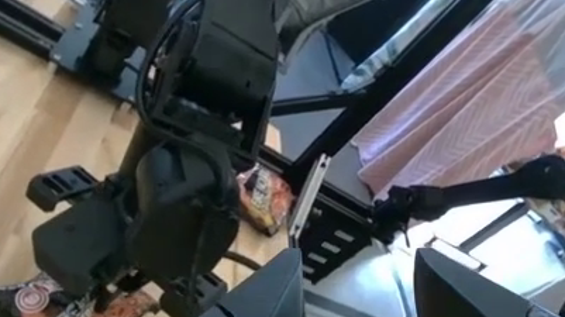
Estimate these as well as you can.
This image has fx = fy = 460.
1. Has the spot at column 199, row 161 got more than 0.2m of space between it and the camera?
yep
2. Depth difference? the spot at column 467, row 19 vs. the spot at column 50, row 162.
0.147m
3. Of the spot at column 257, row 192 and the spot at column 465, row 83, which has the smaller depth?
the spot at column 257, row 192
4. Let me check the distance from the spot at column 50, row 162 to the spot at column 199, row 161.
0.347m
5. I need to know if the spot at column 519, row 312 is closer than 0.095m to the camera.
yep
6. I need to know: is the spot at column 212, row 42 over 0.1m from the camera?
yep
